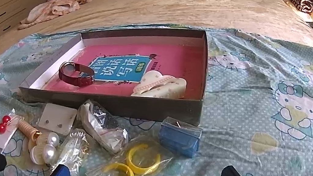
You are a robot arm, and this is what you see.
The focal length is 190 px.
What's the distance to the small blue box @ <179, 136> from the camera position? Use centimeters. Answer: Close to 18.7 centimeters.
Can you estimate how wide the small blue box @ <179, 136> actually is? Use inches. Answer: Close to 1.7 inches.
